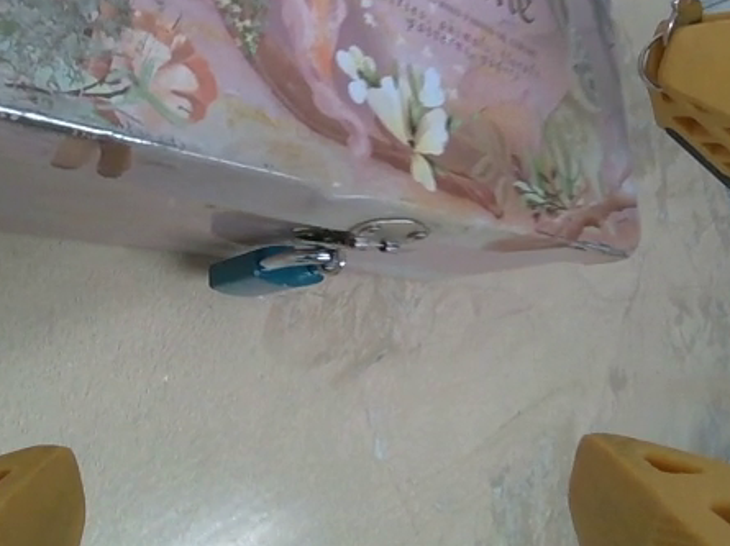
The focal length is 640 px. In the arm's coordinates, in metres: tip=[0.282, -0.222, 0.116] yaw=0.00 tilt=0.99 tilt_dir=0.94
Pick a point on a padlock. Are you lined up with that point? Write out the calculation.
Padlock: at (269, 271)
Going straight down, the gripper lands at: (62, 446)
Offset right in the image: about 0.035 m
Offset up in the image: about 0.045 m
Image right, in the arm's axes = (cos(yaw), sin(yaw)) = (cos(0.00), sin(0.00)) = (1.000, 0.000)
Image up, in the arm's axes = (-sin(yaw), cos(yaw)) = (0.000, 1.000)
Move = offset right * image right + offset up * image up = 0.035 * (1.000, 0.000) + 0.045 * (0.000, 1.000) = (0.035, 0.045) m
New position = tip + move = (0.282, -0.222) + (0.035, 0.045) = (0.317, -0.177) m
Length of the move = sqrt(0.035^2 + 0.045^2) = 0.057 m
Lined up (within 0.02 m)? 0.057 >= 0.02, so no
